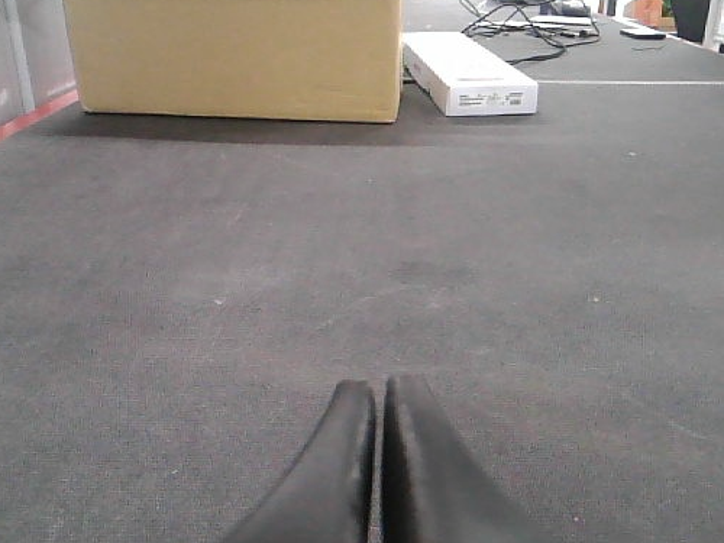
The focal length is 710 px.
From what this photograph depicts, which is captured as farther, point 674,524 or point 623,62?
point 623,62

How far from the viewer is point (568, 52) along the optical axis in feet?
5.115

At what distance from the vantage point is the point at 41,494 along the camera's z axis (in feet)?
1.156

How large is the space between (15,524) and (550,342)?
32.1cm

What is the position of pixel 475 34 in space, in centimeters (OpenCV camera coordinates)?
(28.8, -60.4, 179.0)

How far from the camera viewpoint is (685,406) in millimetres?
409

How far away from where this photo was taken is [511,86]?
1.030 m

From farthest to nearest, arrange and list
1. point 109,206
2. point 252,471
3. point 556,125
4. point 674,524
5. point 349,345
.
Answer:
point 556,125
point 109,206
point 349,345
point 252,471
point 674,524

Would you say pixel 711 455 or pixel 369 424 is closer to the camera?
pixel 369 424

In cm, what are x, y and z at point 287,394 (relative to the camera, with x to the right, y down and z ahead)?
(-4.4, 7.2, 42.3)

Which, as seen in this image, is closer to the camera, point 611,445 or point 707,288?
point 611,445

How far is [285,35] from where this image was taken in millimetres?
953

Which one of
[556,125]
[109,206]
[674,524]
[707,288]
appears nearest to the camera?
[674,524]

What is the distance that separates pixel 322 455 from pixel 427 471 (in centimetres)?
1.4

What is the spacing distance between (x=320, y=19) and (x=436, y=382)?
2.153 feet

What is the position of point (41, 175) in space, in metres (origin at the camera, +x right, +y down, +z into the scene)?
(-0.349, -0.104, 0.787)

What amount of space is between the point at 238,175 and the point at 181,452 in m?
0.462

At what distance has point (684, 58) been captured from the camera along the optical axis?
147.4 cm

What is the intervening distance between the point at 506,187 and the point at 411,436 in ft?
2.251

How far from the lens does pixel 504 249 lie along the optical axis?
0.608 meters

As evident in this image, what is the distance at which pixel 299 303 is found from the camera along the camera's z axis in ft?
1.712

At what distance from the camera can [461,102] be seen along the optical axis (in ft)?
3.377

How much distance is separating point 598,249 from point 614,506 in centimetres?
30.9
